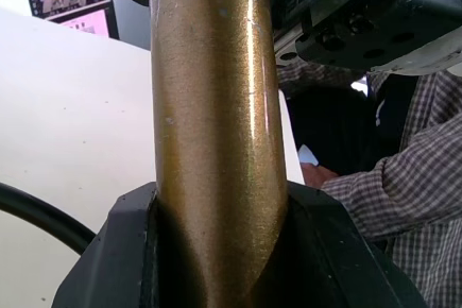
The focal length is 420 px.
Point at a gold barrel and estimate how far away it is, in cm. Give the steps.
Pixel: (222, 183)
Endpoints: (157, 171), (284, 167)
Size in pixels = sqrt((284 - 157)^2 + (171 - 167)^2) = 127 px
Real size ≈ 2.4 cm
Depth = focal length * real size / size in pixels = 420 * 2.4 / 127 = 7.9 cm
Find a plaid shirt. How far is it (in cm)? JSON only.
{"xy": [439, 199], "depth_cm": 57.6}
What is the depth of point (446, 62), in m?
0.122
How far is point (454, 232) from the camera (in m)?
0.645
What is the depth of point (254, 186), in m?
0.074
